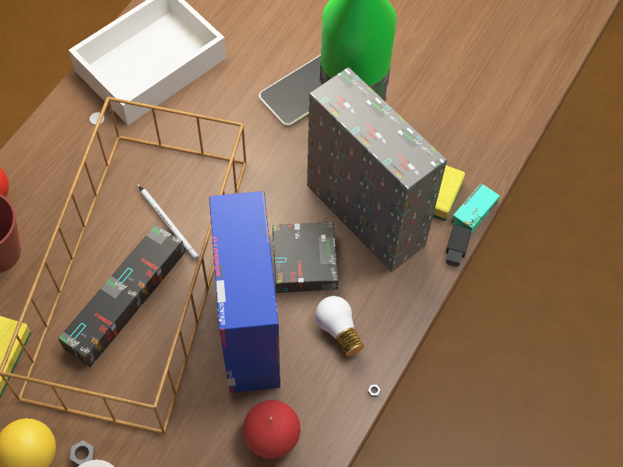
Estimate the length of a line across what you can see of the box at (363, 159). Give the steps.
Real span ~ 22.1 cm
Edge pixels: (309, 103), (430, 228)
Apparent span = sqrt((430 - 309)**2 + (228 - 103)**2) = 174 px
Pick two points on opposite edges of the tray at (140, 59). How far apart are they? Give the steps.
Real span ~ 18.5 cm
Edge pixels: (93, 90), (204, 19)
Apparent span = sqrt((204 - 93)**2 + (90 - 19)**2) = 132 px
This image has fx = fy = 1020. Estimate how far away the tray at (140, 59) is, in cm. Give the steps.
Distance from the camera = focal length * real span / apparent span = 1020 * 18.5 / 132 = 143.0 cm
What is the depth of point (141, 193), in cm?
134.6
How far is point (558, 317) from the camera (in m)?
2.24
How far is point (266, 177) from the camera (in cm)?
136.7
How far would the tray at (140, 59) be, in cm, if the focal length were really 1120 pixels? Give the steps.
Distance from the camera = focal length * real span / apparent span = 1120 * 18.5 / 132 = 157.0 cm
